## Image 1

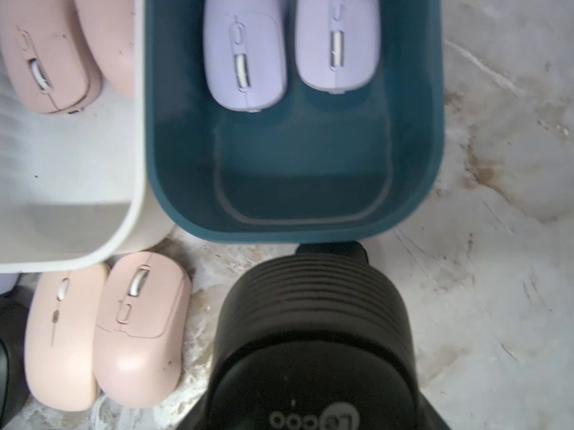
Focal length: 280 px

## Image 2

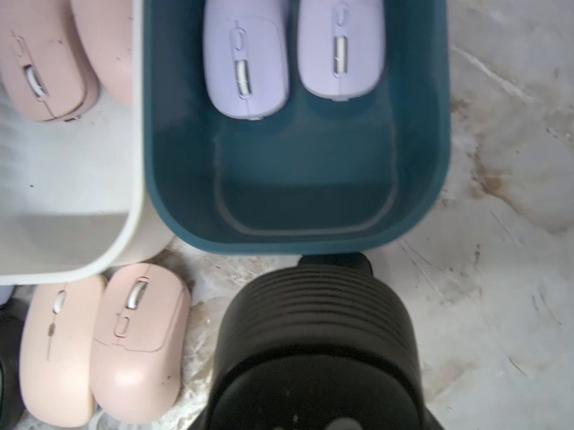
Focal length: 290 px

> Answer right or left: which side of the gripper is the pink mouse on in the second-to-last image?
left
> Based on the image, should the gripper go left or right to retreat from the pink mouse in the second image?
right
